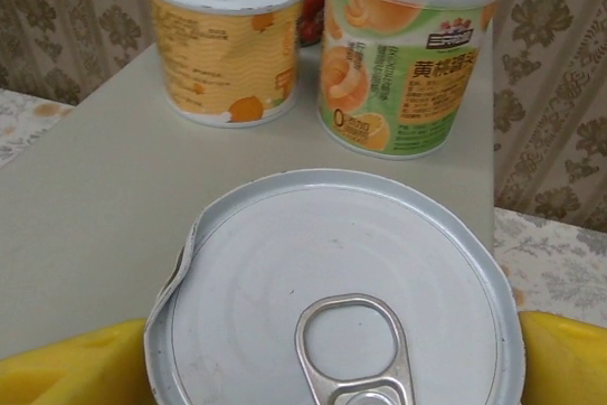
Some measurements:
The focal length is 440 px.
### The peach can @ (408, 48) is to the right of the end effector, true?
Yep

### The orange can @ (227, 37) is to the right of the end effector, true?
Nope

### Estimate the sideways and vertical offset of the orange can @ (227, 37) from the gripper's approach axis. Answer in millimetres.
Left 45mm and up 45mm

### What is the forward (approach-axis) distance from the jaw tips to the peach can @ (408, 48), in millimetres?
107mm

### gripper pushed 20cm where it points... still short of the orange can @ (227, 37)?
Nope

